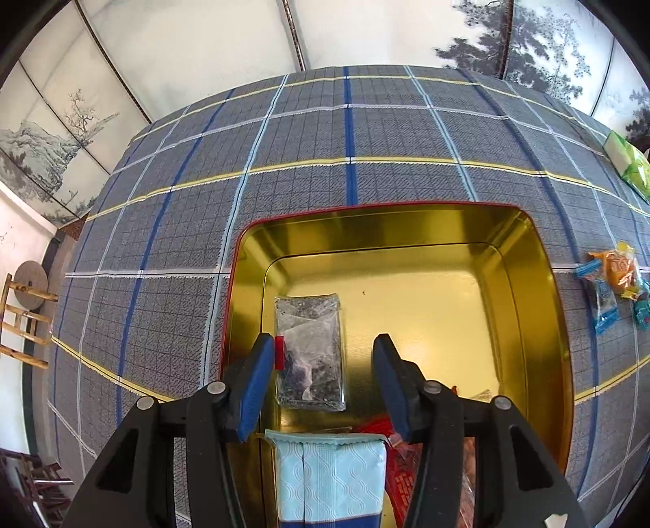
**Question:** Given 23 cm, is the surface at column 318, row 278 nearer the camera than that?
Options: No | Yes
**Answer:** Yes

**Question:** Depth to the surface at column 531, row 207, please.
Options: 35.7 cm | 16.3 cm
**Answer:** 16.3 cm

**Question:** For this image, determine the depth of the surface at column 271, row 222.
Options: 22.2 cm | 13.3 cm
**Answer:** 13.3 cm

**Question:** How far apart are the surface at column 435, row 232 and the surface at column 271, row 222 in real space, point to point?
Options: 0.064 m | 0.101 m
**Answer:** 0.101 m

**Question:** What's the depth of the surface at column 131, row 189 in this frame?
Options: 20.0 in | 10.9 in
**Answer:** 10.9 in

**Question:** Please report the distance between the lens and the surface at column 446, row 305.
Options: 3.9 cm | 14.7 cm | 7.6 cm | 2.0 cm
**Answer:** 14.7 cm

